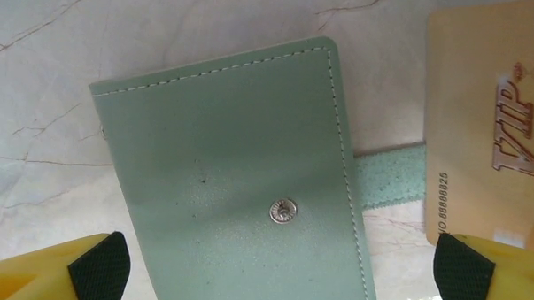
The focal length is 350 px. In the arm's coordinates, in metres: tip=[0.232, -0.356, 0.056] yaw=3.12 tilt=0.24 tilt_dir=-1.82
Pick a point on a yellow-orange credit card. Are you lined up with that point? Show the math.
Yellow-orange credit card: pixel (497, 111)
Where the gripper would land: (277, 215)
Offset right in the image ≈ 0.065 m
Offset up in the image ≈ 0.034 m
Image right, in the arm's axes = (cos(yaw), sin(yaw)) = (cos(3.12), sin(3.12)) = (-1.000, 0.022)
Image up, in the arm's axes = (-sin(yaw), cos(yaw)) = (-0.022, -1.000)
Move = offset right · image right + offset up · image up = 0.065 · (-1.000, 0.022) + 0.034 · (-0.022, -1.000) = (-0.066, -0.033) m
Goal = tip + move = (0.232, -0.356) + (-0.066, -0.033) = (0.166, -0.389) m
Length of the move = √((-0.066)² + (-0.033)²) = 0.074 m
Lined up (within 0.02 m)? 0.074 ≥ 0.02, so no
